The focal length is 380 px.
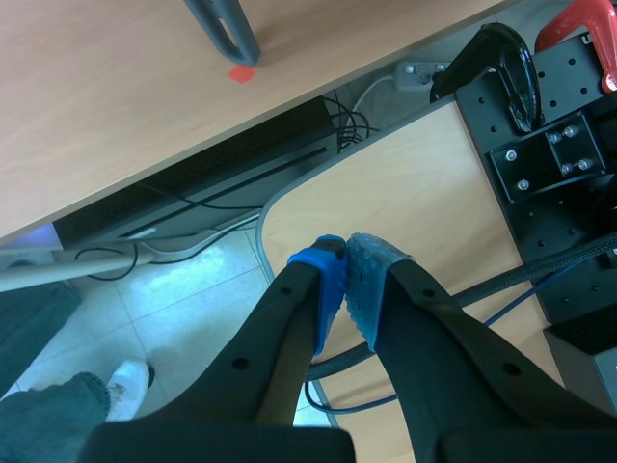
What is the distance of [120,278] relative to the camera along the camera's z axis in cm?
115.0

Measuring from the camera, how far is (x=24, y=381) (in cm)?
120.1

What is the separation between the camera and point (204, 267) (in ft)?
3.744

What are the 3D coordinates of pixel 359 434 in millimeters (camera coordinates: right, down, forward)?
(49, 202, 389)

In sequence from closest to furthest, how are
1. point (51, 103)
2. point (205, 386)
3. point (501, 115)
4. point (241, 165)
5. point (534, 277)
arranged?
point (205, 386), point (534, 277), point (501, 115), point (51, 103), point (241, 165)

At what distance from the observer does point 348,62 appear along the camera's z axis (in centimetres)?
39.3

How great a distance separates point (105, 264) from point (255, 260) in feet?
1.308

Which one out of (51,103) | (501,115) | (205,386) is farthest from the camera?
(51,103)

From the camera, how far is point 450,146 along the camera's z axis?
1.227ft

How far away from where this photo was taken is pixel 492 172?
365mm

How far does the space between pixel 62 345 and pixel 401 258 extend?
138.7 cm

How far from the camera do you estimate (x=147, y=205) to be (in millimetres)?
585

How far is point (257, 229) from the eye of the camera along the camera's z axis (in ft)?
1.284

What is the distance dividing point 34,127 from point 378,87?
0.887m

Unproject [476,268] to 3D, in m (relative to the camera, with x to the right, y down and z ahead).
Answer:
(0.165, 0.030, 0.377)

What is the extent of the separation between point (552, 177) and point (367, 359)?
248 millimetres

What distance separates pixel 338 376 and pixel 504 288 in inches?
7.15

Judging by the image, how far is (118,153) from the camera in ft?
1.366

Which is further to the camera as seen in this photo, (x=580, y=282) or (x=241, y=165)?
(x=241, y=165)

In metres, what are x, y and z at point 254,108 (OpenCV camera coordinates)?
(-0.060, -0.139, 0.402)

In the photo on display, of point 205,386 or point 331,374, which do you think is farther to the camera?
point 331,374

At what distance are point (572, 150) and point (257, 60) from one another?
30.7cm

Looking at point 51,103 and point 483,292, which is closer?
point 483,292
